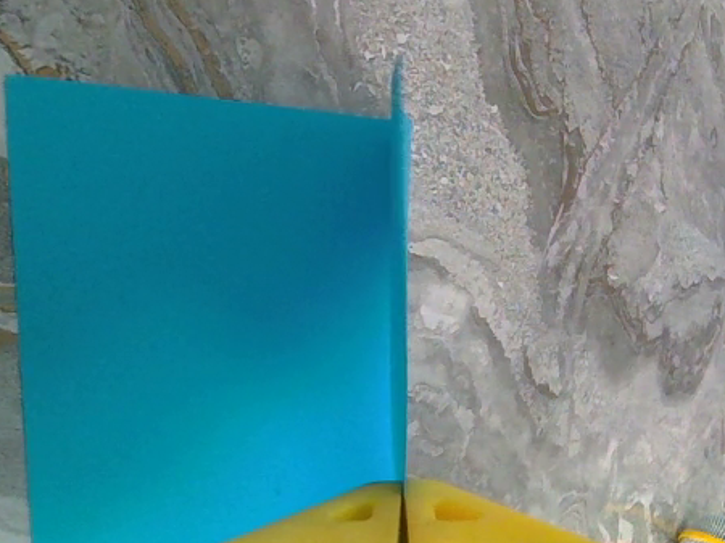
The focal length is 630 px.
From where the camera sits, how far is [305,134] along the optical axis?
0.412 ft

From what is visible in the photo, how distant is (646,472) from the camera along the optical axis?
35.4 cm

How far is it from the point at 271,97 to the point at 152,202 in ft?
0.13

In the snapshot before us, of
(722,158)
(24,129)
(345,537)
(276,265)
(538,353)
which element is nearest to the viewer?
(345,537)

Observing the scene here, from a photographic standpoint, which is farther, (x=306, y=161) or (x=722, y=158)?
(x=722, y=158)

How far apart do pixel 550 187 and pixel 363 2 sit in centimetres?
10.9

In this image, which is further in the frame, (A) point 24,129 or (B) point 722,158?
(B) point 722,158

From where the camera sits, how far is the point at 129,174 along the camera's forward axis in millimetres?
112

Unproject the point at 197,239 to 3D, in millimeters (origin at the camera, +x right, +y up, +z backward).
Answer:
(-30, 6, -119)

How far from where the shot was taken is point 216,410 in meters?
0.13

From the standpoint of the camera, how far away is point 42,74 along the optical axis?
0.11m

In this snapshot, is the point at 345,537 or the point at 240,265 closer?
the point at 345,537

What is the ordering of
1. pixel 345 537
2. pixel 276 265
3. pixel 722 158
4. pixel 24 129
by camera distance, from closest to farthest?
pixel 345 537 → pixel 24 129 → pixel 276 265 → pixel 722 158

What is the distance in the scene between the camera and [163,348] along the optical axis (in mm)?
119

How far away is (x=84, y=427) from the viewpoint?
11.6 centimetres

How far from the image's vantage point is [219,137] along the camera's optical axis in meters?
0.12

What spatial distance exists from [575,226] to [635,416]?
137 millimetres

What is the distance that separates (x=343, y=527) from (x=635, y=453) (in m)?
0.31

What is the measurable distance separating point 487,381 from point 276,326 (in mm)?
112

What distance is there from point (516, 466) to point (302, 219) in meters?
0.16

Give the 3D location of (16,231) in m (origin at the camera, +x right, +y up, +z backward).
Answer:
(-0.057, 0.007, -0.105)

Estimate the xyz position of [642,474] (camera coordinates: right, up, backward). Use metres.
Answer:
(0.159, -0.115, -0.350)

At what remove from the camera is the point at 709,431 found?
1.446ft
